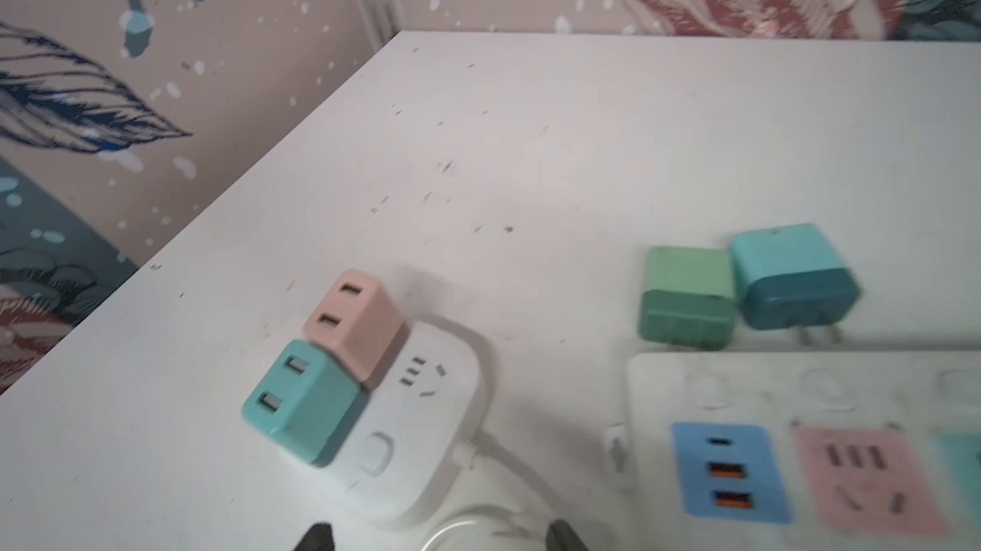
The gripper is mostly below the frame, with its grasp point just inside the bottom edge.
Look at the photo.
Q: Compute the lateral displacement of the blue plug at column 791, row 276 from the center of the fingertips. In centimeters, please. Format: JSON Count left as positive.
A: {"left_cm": -17.0}
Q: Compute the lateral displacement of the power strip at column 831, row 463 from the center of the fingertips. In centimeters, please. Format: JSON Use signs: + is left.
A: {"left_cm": -14.5}
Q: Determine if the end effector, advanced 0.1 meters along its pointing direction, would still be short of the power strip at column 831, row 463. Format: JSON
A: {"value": false}
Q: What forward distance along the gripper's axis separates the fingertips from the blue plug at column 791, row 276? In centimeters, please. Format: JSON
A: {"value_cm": 11.7}
